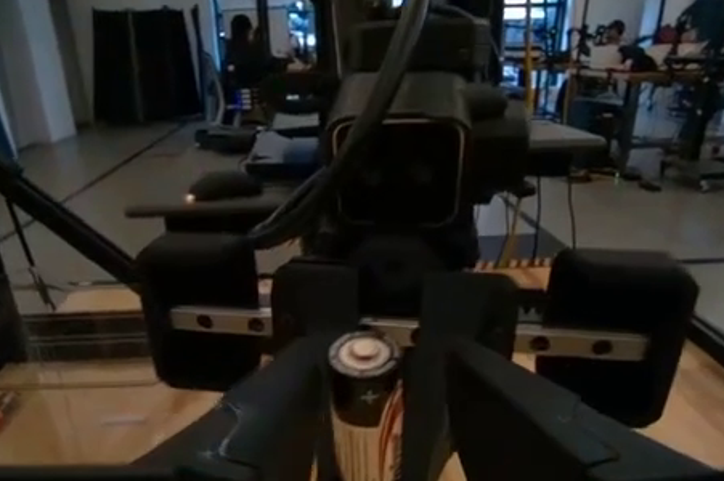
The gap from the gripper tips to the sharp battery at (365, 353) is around 0.5 in.
